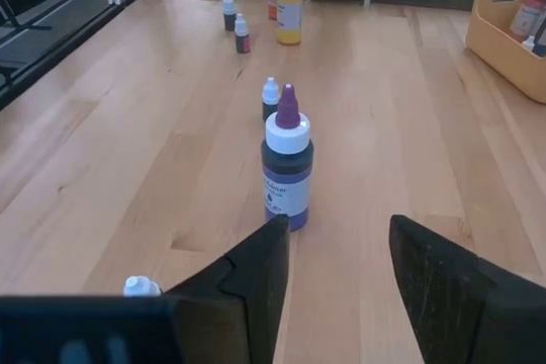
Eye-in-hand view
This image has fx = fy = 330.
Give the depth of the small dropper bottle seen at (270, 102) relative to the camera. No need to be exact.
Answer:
325 mm
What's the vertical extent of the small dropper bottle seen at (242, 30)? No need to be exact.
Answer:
40 mm
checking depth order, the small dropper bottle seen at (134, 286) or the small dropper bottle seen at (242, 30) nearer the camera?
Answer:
the small dropper bottle seen at (134, 286)
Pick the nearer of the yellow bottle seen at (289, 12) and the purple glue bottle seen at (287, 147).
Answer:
the purple glue bottle
